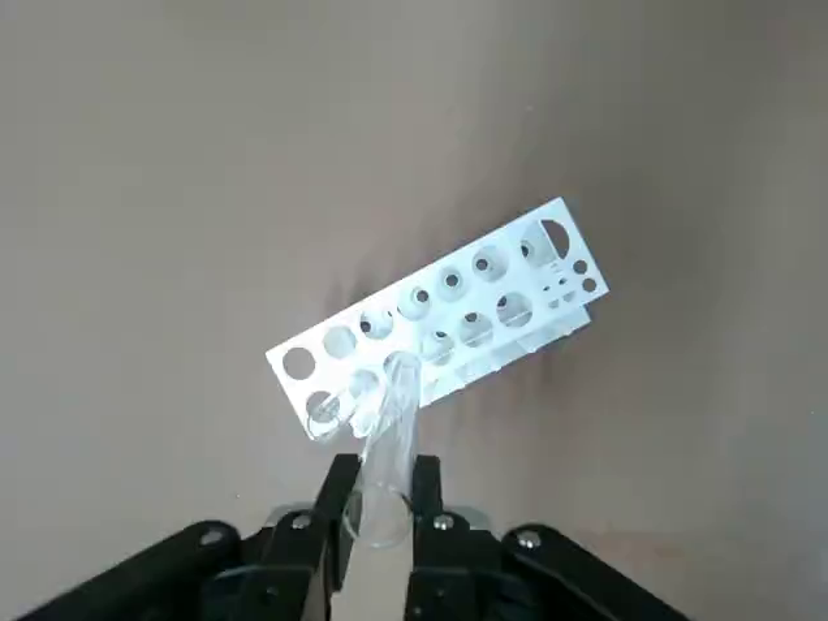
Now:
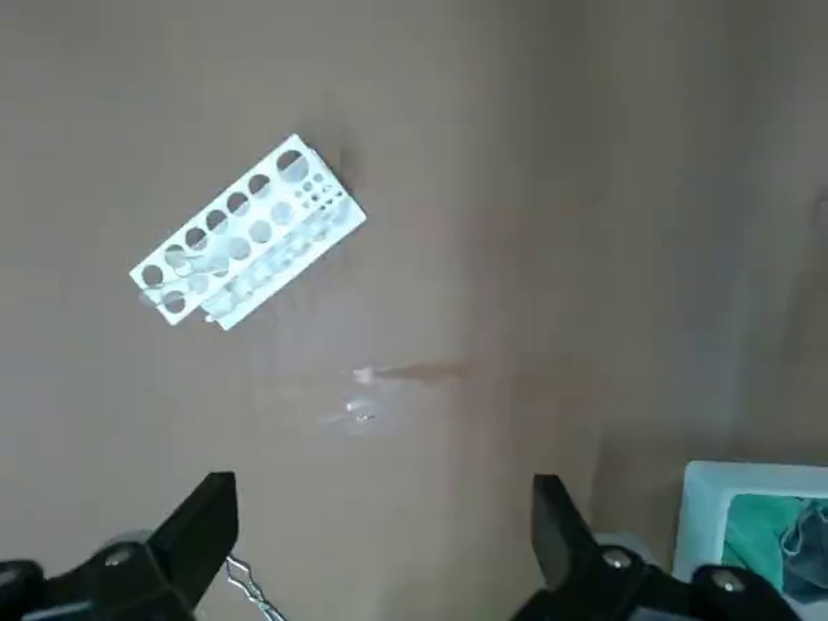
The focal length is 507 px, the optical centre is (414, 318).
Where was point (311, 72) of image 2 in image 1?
[553, 112]
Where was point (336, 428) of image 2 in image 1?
hidden
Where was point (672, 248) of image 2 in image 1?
out of view
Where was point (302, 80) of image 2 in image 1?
[539, 121]
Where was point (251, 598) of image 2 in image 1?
out of view
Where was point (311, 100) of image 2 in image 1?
[545, 150]
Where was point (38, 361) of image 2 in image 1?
[98, 426]
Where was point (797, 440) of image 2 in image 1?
out of view
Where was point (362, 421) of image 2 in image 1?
hidden
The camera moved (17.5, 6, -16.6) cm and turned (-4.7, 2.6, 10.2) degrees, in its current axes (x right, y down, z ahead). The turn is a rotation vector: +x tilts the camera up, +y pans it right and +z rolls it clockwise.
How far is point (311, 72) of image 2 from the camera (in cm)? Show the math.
In image 1: (553, 112)
Lens distortion: small
Corrected for the turn = (553, 112) rotated by (4.7, -2.6, -10.2) degrees = (490, 44)
Parallax in x = 490 - 311 = 179 px
Pixels from centre = 490 - 414 = 76 px
Depth = (focal length * move right - pixels from centre * move ahead) / parallax = (507 * 17.5 - 76 * (-16.6)) / 179 = (8872.5 - (-1261.6)) / 179 = 10134.1 / 179 = 56.6 cm
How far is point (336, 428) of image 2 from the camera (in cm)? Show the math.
In image 1: hidden, so can't triangulate
Estimated depth: about 63.7 cm
